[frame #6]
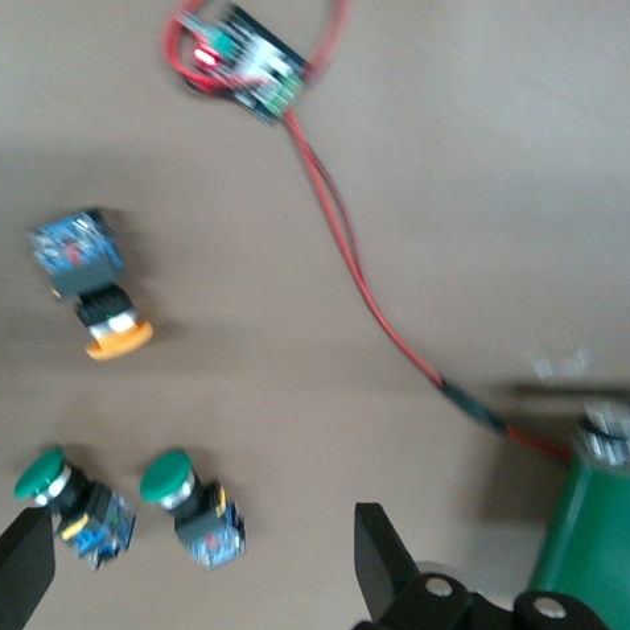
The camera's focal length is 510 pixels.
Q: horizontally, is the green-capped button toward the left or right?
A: left
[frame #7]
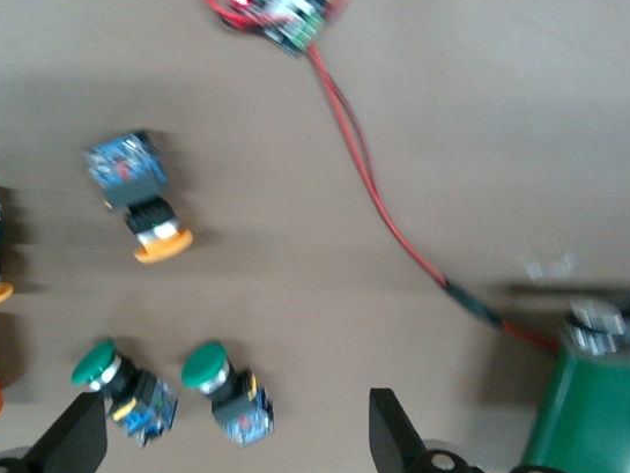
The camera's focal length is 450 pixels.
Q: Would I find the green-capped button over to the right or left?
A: left
